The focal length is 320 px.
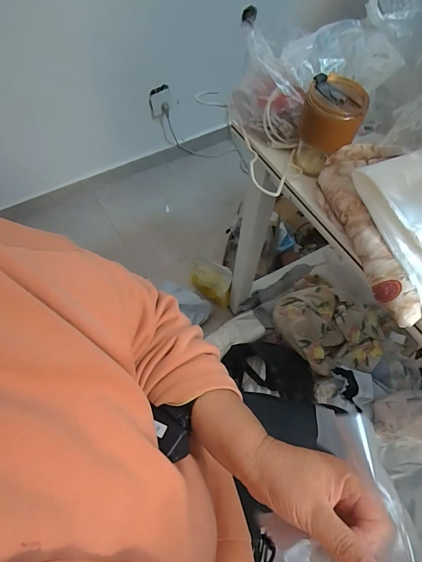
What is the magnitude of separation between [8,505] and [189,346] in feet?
0.651

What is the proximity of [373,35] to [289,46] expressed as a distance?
0.133 metres

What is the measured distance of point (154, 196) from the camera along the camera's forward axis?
1483 millimetres

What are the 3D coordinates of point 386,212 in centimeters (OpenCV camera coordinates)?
(22.1, -8.7, 40.7)

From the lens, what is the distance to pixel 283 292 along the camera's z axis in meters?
1.127

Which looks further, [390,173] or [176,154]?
[176,154]

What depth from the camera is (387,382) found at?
1.000m

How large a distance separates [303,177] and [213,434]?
16.31 inches

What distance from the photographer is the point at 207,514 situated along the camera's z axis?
30.9cm

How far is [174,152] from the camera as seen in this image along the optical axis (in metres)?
1.518

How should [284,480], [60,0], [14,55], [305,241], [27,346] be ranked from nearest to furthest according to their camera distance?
1. [27,346]
2. [284,480]
3. [60,0]
4. [14,55]
5. [305,241]

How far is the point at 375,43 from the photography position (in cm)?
51.4

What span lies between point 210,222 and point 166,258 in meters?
0.257

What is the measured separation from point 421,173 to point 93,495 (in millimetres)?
512

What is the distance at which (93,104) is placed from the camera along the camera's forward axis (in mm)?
1216

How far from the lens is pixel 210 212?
4.786 feet

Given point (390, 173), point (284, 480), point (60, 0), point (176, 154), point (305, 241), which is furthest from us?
point (176, 154)

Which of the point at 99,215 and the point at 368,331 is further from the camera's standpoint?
the point at 99,215

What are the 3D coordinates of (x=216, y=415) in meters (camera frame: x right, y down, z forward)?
(0.006, 0.132, 0.315)

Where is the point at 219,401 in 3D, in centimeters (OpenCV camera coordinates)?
(0.8, 12.0, 32.2)

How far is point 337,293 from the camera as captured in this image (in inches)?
43.94

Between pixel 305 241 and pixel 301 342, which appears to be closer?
pixel 301 342

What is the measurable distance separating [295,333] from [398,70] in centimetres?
72.0
